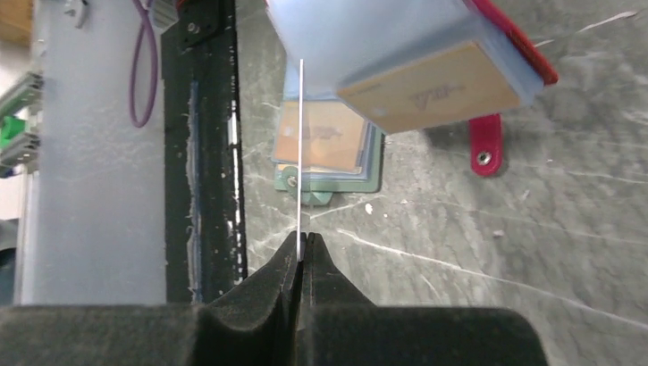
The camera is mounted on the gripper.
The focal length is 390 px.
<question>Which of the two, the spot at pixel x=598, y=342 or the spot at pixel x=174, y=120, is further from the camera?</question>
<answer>spot at pixel x=174, y=120</answer>
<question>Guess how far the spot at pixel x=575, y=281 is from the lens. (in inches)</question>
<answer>8.7</answer>
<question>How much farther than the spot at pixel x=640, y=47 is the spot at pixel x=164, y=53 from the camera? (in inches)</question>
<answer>10.6</answer>
